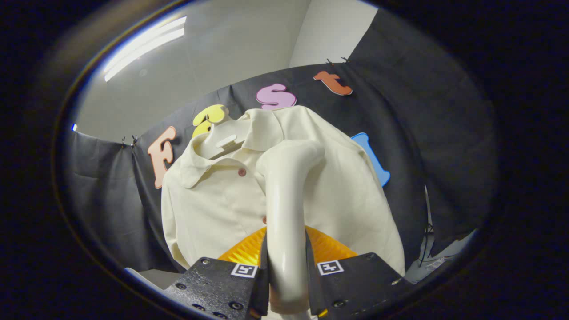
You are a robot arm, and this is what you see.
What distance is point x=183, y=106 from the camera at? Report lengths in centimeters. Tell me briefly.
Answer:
The depth is 68 cm.
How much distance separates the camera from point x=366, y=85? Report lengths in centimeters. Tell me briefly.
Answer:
Roughly 70 cm.
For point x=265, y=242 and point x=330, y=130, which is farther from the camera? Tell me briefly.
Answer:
It would be point x=330, y=130.
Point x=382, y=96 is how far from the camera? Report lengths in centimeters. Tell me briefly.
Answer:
Around 65 cm.
